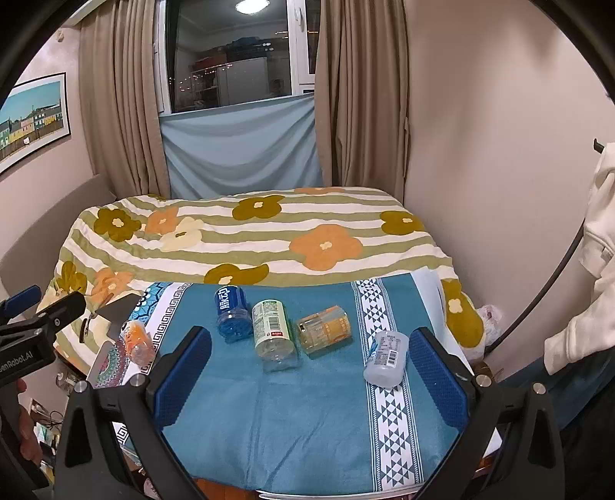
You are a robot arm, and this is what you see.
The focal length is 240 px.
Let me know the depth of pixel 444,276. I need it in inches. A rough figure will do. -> 27 inches.
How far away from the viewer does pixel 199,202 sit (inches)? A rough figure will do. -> 49 inches.
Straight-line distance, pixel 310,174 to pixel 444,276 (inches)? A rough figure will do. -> 47 inches.
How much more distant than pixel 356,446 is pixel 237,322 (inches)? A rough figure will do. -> 5 inches.
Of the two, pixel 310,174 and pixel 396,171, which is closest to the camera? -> Pixel 396,171.
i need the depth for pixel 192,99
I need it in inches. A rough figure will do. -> 47 inches.
